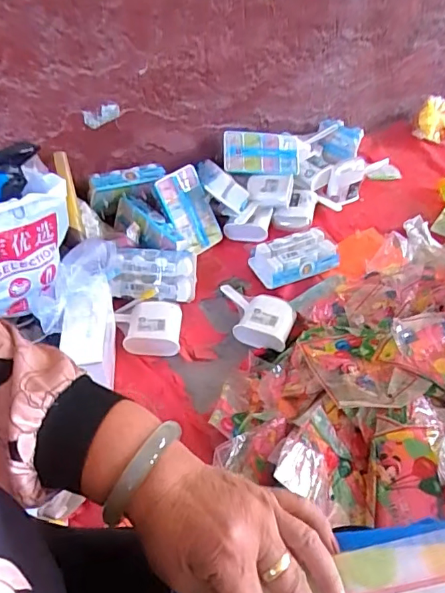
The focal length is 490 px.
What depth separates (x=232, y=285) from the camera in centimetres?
109.0

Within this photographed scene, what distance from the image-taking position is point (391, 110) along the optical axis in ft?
4.933

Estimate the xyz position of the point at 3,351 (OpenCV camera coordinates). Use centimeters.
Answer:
(-14.4, 3.6, 32.6)

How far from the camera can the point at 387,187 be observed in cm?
133.9

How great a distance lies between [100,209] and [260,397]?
0.568 metres

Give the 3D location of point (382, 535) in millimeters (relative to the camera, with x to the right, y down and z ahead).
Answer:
(102, 152, 308)

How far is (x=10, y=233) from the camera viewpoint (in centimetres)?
74.3

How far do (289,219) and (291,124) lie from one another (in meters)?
0.301

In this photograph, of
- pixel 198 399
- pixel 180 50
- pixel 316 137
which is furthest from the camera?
pixel 316 137

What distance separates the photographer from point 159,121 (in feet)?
3.611

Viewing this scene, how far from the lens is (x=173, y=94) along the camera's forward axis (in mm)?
1083

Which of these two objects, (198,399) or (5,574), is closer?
(5,574)

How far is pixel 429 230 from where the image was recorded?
122.3cm

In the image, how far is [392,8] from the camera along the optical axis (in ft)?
4.015

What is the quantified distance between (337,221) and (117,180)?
1.788 ft

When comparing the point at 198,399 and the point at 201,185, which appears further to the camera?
the point at 201,185

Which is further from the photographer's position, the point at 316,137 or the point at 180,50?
the point at 316,137

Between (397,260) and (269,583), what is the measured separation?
960 mm

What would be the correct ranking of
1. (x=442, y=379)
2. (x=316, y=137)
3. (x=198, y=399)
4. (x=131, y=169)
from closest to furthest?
(x=442, y=379) → (x=198, y=399) → (x=131, y=169) → (x=316, y=137)

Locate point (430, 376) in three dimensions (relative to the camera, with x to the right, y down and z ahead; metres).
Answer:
(0.349, 0.135, 0.820)

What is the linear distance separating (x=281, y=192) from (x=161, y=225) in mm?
294

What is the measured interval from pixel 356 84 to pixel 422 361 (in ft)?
2.765

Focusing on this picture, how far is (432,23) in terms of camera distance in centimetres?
133.4
